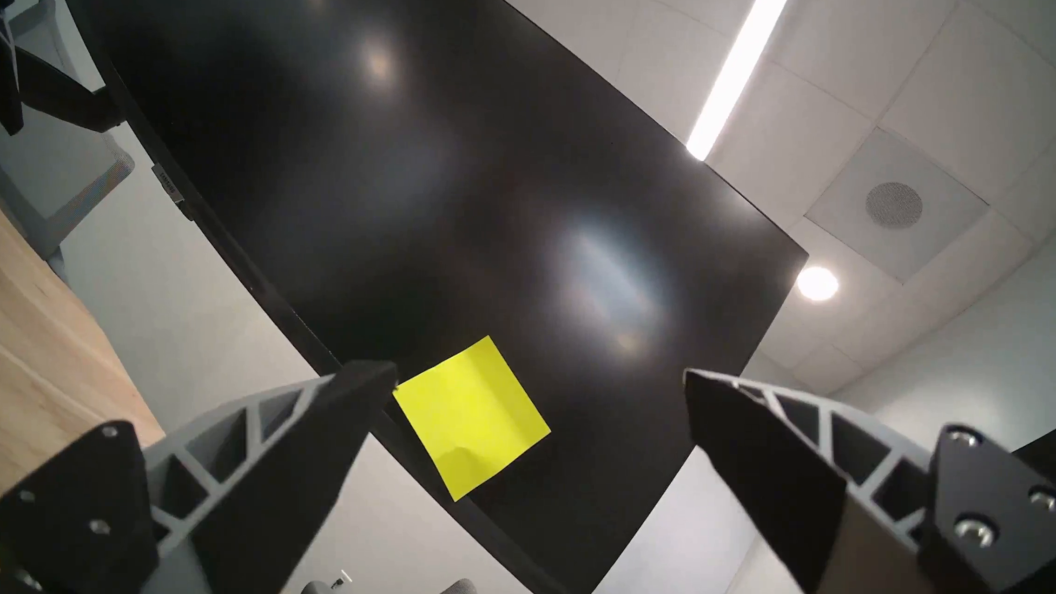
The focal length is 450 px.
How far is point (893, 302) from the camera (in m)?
2.093
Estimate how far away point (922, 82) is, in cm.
151.2
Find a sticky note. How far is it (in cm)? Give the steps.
Location: (467, 406)
Endpoints: (443, 362), (503, 467)
Apparent size = √((503 - 443)² + (467 - 362)²) = 121 px
True size ≈ 7.6 cm
Distance from the camera = focal length · true size / apparent size = 450 · 7.6 / 121 = 28.3 cm
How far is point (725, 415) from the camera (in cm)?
9.1
